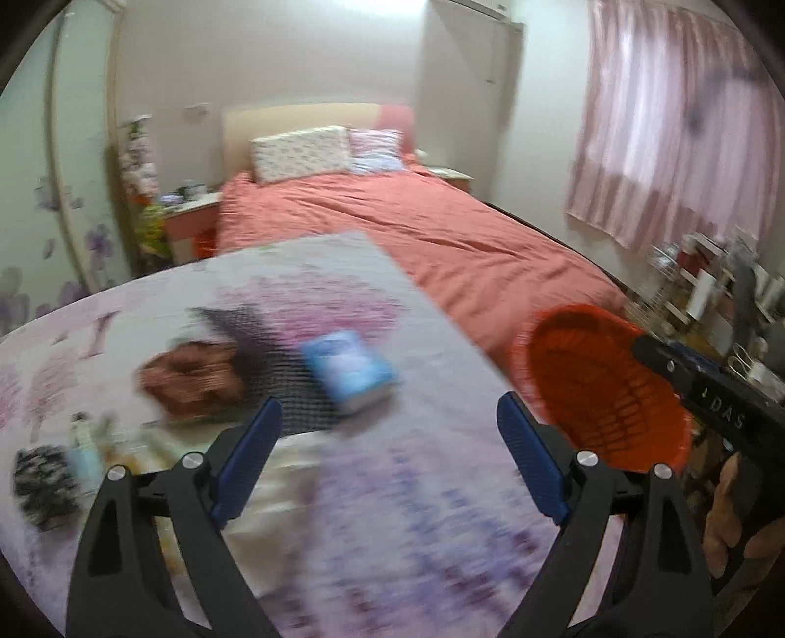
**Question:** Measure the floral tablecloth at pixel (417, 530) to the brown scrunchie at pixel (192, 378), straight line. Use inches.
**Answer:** Approximately 6.9 inches.

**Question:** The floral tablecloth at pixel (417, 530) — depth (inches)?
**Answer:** Approximately 6.0 inches.

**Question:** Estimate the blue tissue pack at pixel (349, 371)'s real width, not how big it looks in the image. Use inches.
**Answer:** Approximately 2.0 inches.

